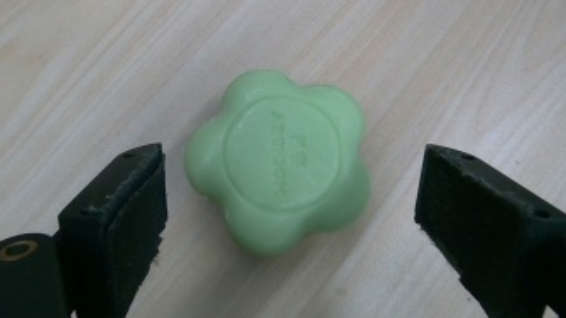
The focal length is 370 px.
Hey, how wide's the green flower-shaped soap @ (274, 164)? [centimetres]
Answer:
6.0 cm.
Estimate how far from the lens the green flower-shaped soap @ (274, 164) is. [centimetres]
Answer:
11.8 cm.
